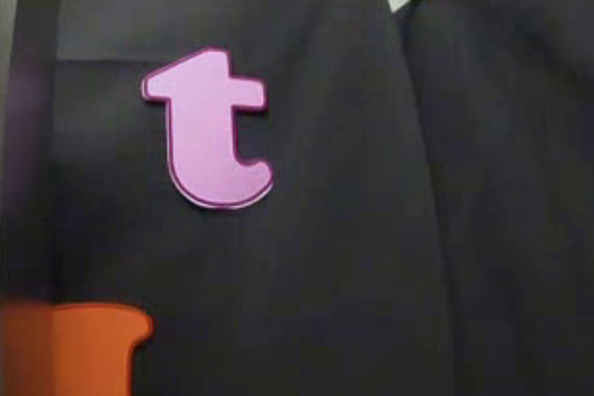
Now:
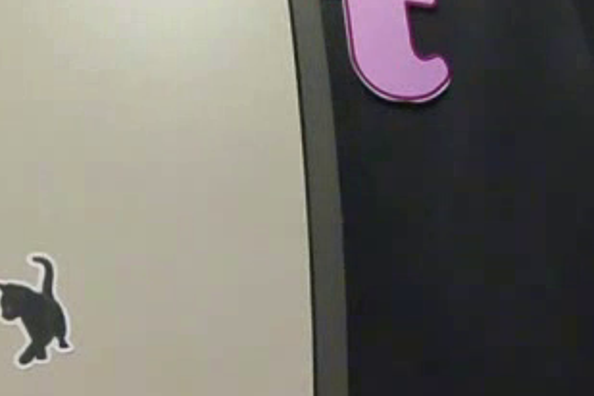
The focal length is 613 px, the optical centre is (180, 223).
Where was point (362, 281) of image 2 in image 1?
[169, 383]
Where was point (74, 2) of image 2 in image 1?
out of view
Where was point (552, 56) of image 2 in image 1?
[386, 154]
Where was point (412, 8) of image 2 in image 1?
[239, 112]
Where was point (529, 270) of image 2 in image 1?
[345, 370]
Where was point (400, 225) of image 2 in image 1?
[209, 329]
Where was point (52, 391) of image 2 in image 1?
out of view
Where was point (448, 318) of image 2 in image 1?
out of view
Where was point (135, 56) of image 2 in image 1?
out of view
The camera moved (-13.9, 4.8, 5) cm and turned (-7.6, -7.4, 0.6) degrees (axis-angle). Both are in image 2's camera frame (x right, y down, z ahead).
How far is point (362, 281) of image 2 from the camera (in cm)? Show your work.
Same point in image 1: (169, 383)
Lens distortion: too large to triangulate
Estimated depth ≈ 74.3 cm
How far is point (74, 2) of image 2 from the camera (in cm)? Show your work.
Same point in image 1: out of view, so can't triangulate
Estimated depth ≈ 31.2 cm
